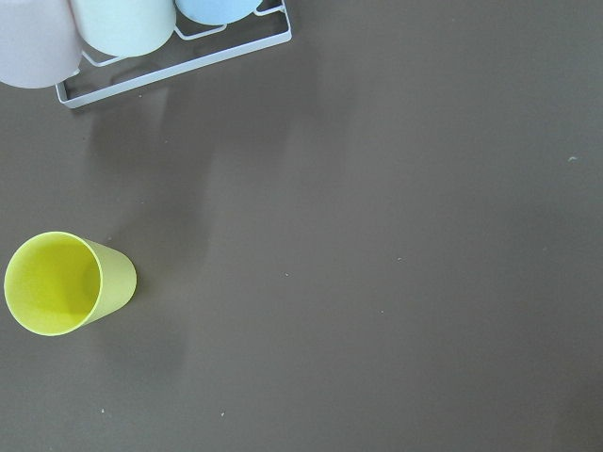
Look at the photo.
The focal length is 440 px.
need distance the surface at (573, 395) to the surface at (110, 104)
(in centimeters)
48.8 cm
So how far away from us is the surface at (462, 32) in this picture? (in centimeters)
40.4 cm
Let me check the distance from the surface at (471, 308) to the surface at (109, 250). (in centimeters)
31.1 cm
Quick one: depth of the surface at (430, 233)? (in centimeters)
38.8 cm
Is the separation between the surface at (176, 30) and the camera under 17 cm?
nope
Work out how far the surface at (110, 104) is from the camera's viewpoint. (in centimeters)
41.8 cm
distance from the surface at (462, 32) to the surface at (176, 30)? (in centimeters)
26.2 cm
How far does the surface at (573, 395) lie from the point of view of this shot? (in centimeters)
36.7 cm
